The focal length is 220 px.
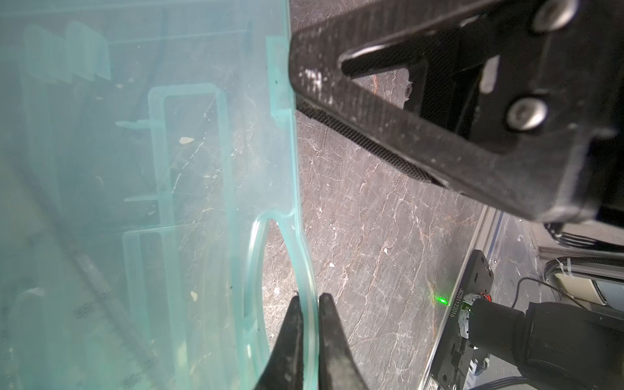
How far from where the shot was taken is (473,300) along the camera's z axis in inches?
12.45

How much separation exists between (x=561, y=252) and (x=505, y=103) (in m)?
0.698

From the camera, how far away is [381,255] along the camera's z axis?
9.89 inches

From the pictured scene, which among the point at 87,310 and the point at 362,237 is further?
the point at 362,237

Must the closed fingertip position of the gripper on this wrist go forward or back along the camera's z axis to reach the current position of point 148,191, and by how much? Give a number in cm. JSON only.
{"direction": "forward", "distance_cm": 4.1}

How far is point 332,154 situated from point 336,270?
10.9 centimetres

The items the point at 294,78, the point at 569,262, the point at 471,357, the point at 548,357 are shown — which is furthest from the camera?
the point at 569,262

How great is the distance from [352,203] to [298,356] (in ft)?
0.579

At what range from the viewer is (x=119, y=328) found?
13.3 cm

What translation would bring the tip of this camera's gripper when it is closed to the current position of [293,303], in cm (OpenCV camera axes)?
(-0.7, -0.7, -0.8)

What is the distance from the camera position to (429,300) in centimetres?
29.5

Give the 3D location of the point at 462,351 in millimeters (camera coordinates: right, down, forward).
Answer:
(212, 217, 305)

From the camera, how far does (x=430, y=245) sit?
30.4 centimetres

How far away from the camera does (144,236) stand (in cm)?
13.7

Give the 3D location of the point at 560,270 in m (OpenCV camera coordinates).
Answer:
(0.568, 0.180, 0.497)

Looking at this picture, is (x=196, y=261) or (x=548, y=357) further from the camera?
(x=548, y=357)

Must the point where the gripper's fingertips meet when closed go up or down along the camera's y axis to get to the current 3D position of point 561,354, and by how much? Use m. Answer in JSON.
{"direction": "down", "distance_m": 0.107}

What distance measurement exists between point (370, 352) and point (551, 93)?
26.3 centimetres

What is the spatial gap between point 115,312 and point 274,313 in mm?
104

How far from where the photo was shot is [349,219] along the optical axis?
0.230 meters

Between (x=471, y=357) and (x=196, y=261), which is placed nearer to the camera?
(x=196, y=261)

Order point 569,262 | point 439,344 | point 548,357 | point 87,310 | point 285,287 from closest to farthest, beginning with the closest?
point 87,310, point 285,287, point 548,357, point 439,344, point 569,262

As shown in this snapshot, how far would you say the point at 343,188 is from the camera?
22.7 cm

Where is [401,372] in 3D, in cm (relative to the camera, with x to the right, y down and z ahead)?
(10.7, 20.5, 25.7)

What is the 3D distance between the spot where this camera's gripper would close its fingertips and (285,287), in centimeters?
9.9

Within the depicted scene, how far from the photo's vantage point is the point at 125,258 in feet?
0.437

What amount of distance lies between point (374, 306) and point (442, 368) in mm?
147
